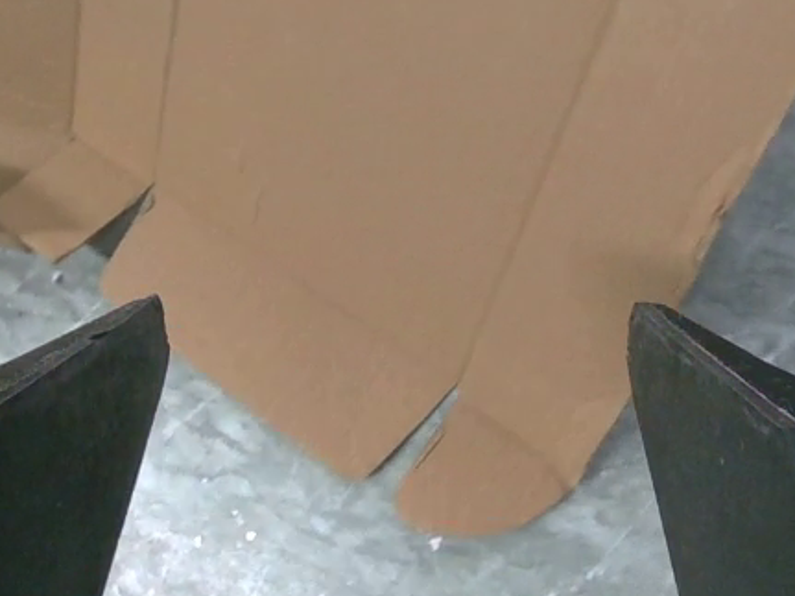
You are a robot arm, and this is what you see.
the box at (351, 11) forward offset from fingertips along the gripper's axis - 0.168 m.
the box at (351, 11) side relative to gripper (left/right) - Left.
